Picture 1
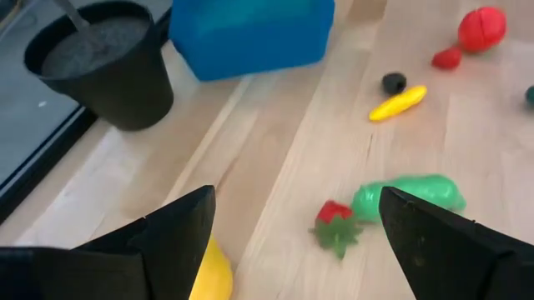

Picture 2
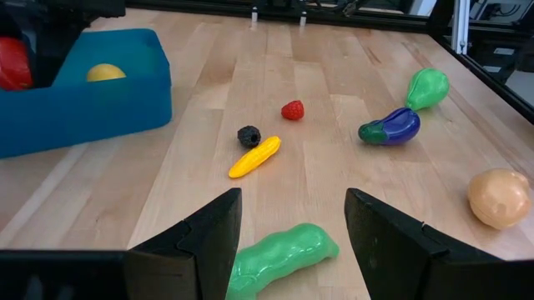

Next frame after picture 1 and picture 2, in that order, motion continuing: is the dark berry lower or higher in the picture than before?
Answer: lower
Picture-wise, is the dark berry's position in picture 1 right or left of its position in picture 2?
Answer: right
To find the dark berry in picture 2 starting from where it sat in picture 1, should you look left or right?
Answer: left
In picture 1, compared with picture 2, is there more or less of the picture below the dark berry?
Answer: more
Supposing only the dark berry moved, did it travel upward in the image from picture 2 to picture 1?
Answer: yes
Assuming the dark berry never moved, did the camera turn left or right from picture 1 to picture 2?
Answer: right
